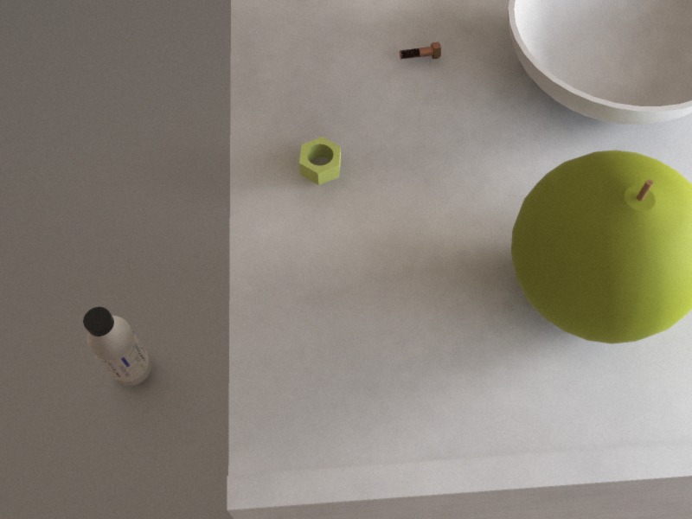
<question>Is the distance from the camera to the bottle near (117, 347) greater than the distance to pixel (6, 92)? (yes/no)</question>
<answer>no</answer>
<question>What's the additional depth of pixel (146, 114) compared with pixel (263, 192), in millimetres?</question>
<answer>775 millimetres more distance.</answer>
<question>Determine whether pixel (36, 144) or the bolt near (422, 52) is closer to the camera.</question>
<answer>Pretty sure it's the bolt near (422, 52).</answer>
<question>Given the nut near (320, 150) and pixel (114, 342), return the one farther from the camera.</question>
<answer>Pixel (114, 342) is deeper.</answer>
